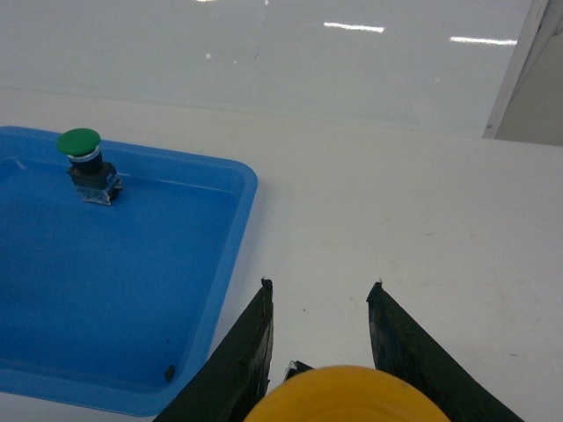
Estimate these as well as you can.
Is it the case that the point at 512,171 is closer to the camera than the point at 389,288? (Y/N) N
Is it the case that the point at 465,251 is closer to the camera than the point at 360,392? (Y/N) N
Is it the case that the point at 327,105 is closer to the camera than the point at 139,345? (Y/N) N
Is the gap between the camera and the point at 318,345 smaller than 70 centimetres? (Y/N) Y
